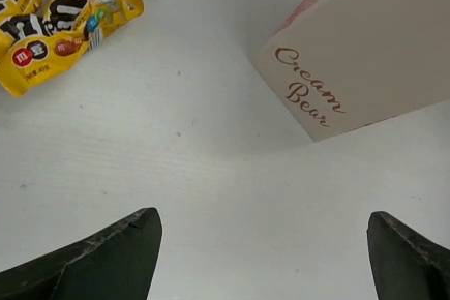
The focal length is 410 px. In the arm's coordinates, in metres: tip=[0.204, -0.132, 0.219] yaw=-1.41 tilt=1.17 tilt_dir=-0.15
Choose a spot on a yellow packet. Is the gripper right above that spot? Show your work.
Yellow packet: pixel (34, 48)
Where the gripper would land: (117, 232)
Offset right in the picture ≈ -0.072 m
Offset up in the picture ≈ 0.115 m
Picture right, in the arm's axes = (cos(yaw), sin(yaw)) = (cos(-1.41), sin(-1.41)) = (0.160, -0.987)
Picture up, in the arm's axes = (-sin(yaw), cos(yaw)) = (0.987, 0.160)
Move = offset right × picture right + offset up × picture up = -0.072 × (0.160, -0.987) + 0.115 × (0.987, 0.160) = (0.102, 0.089) m
Goal = tip + move = (0.204, -0.132) + (0.102, 0.089) = (0.306, -0.043) m
Length of the move = √(0.102² + 0.089²) = 0.135 m
Lined up (within 0.02 m)? 0.135 ≥ 0.02, so no
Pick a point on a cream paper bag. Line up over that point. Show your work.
Cream paper bag: pixel (446, 9)
Where the gripper would land: (117, 232)
Offset right in the picture ≈ 0.134 m
Offset up in the picture ≈ 0.134 m
Picture right, in the arm's axes = (cos(yaw), sin(yaw)) = (cos(-1.41), sin(-1.41)) = (0.160, -0.987)
Picture up, in the arm's axes = (-sin(yaw), cos(yaw)) = (0.987, 0.160)
Move = offset right × picture right + offset up × picture up = 0.134 × (0.160, -0.987) + 0.134 × (0.987, 0.160) = (0.154, -0.111) m
Goal = tip + move = (0.204, -0.132) + (0.154, -0.111) = (0.358, -0.243) m
Length of the move = √(0.154² + (-0.111)²) = 0.190 m
Already lined up (within 0.02 m)? 0.190 ≥ 0.02, so no
